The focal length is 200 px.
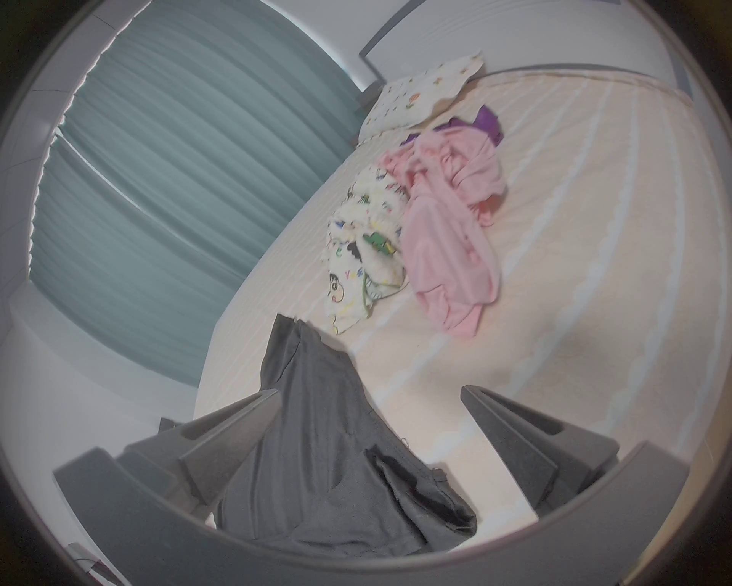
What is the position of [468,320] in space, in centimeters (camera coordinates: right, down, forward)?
(9.3, 2.5, 16.4)

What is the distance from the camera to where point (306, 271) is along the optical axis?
0.48 metres

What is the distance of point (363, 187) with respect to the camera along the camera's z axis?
0.33m

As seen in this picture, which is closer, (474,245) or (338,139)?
(474,245)

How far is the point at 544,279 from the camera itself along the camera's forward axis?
14.3 centimetres

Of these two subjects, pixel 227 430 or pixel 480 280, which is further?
pixel 480 280

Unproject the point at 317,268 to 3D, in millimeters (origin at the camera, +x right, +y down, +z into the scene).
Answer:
(-112, -57, 453)

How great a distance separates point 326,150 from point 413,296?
1530 millimetres

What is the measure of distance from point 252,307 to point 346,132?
1.44 meters

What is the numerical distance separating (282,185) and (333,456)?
1572 millimetres

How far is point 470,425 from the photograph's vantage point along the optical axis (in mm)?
130

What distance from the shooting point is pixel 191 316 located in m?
1.41

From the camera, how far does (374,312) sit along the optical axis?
26.7 centimetres

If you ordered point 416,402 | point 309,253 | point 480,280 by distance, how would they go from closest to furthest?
point 480,280 < point 416,402 < point 309,253

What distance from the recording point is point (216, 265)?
1.35 metres

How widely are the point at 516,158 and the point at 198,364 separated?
8.698ft

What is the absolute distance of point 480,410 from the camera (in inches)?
2.67

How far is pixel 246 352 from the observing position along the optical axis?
501 millimetres

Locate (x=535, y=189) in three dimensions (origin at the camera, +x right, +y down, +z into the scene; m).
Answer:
(0.215, -0.131, 0.182)

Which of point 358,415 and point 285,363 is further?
point 285,363

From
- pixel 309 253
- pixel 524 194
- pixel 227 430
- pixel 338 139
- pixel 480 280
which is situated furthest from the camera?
pixel 338 139

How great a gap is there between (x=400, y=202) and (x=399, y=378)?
208 millimetres

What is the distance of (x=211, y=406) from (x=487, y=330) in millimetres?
838
